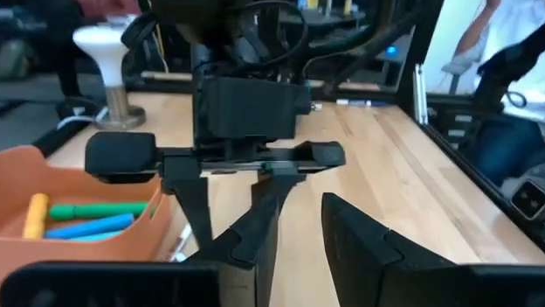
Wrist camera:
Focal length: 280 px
| sensor-to-spot at pixel (417, 37) distance | 69 centimeters |
| sensor-to-spot at pixel (70, 171) distance | 36 centimeters |
| sensor-to-spot at pixel (217, 177) distance | 45 centimeters |
| sensor-to-spot at pixel (24, 149) distance | 34 centimeters |
| sensor-to-spot at pixel (524, 132) distance | 121 centimeters |
| sensor-to-spot at pixel (389, 62) distance | 106 centimeters |
| depth to the spot at pixel (37, 91) | 314 centimeters |
